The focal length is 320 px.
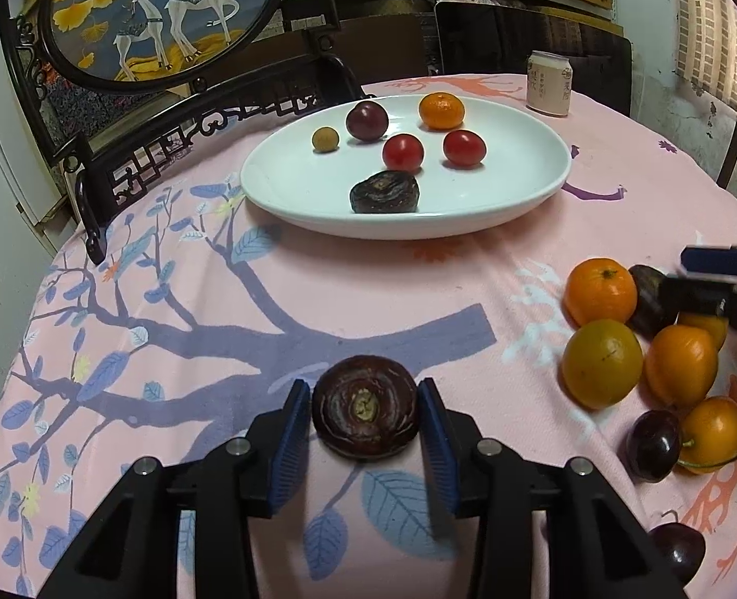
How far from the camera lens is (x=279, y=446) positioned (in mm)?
79

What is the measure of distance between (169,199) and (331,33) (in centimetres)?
30.3

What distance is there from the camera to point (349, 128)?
0.27 m

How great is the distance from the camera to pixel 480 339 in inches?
5.47

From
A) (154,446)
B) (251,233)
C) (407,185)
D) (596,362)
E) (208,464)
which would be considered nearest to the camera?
(208,464)

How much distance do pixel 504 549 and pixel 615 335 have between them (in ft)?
0.30

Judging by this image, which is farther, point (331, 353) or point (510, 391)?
point (331, 353)

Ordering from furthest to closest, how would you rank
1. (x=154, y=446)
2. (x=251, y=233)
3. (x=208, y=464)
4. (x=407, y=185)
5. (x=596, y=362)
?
(x=251, y=233) → (x=407, y=185) → (x=154, y=446) → (x=596, y=362) → (x=208, y=464)

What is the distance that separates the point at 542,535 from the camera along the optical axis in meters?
0.08

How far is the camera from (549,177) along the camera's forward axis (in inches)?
7.12

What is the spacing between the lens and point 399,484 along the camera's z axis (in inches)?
4.08

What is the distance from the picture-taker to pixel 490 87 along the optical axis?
16.85 inches

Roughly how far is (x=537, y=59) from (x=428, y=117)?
0.22 metres

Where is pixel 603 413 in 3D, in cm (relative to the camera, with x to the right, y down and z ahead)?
(10.2, 4.9, 10.5)

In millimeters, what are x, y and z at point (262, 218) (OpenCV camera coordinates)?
(-77, -59, 221)

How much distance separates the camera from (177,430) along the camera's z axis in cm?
12.5

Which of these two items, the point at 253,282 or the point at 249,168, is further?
the point at 249,168

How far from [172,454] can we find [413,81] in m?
0.60

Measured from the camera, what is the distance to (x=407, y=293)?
16.2 centimetres

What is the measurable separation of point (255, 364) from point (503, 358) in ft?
0.38

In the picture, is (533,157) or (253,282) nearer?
(253,282)

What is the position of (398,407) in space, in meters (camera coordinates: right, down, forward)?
(0.011, 0.037, 0.107)

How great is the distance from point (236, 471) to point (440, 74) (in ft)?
4.03
